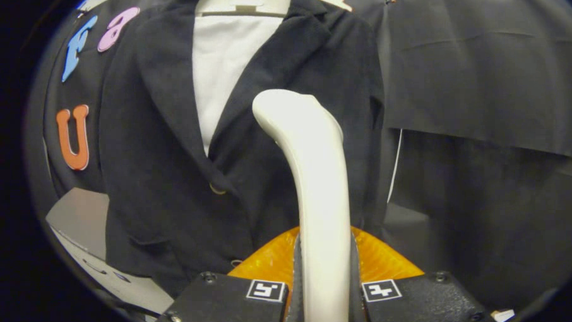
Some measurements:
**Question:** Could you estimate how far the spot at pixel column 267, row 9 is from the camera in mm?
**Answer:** 201

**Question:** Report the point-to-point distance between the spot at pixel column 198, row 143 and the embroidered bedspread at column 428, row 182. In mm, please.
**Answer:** Not in view.

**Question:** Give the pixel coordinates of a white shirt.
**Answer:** column 225, row 55

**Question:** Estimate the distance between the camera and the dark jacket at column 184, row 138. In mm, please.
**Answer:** 180

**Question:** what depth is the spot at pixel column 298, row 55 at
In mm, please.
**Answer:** 200

